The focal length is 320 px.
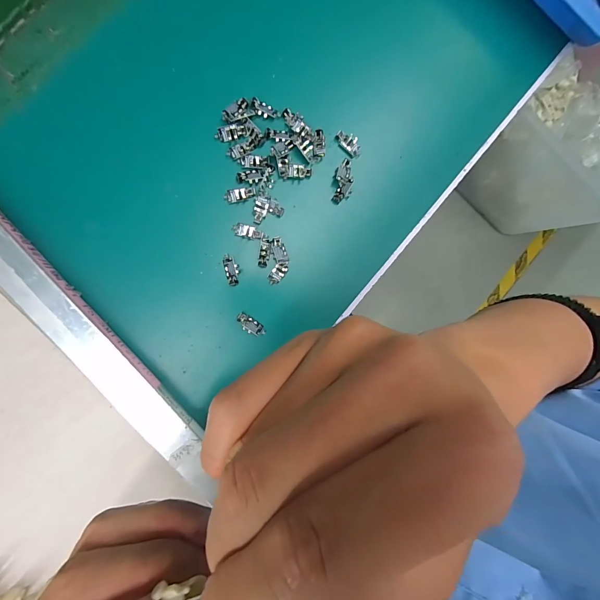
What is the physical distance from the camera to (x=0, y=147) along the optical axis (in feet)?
0.84

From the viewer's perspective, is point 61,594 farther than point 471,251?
No

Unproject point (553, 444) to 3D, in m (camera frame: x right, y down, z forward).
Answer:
(0.149, 0.085, 0.191)

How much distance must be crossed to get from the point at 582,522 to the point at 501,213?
3.470 feet

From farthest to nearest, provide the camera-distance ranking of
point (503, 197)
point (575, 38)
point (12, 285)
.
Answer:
point (503, 197)
point (575, 38)
point (12, 285)

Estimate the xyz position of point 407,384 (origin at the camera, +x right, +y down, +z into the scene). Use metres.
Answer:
(0.026, 0.020, 0.078)

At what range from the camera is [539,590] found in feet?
0.50

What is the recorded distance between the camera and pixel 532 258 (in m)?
1.19

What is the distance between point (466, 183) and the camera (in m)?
1.01

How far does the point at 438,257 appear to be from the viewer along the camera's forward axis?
1.06m

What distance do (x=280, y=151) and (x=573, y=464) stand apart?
0.953ft

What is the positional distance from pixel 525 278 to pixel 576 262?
0.16 meters

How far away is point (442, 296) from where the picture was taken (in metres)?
1.07

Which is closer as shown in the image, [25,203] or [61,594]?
[61,594]

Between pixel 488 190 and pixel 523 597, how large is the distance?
42.08 inches

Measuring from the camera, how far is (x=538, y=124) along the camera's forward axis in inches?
30.13

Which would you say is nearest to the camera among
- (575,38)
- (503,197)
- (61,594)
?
(61,594)

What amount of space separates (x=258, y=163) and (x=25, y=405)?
271mm

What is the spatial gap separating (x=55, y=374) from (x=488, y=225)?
1.20 meters

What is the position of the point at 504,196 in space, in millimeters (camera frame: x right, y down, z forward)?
(613, -310, 973)

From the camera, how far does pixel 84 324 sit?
0.796 feet

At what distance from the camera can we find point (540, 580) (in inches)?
6.14

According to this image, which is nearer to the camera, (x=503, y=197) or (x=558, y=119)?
(x=558, y=119)
